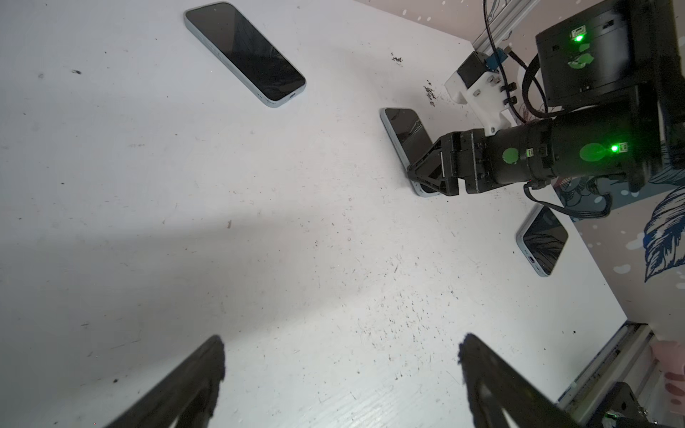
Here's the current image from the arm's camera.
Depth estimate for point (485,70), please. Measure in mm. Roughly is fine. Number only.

270

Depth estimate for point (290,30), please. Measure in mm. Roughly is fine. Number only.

373

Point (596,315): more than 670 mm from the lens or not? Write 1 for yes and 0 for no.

0

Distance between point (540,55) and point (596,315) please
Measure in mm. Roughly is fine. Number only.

472

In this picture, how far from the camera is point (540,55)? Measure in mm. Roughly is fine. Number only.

196

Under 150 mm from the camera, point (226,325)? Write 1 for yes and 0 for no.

0

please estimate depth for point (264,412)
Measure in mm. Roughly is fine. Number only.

186

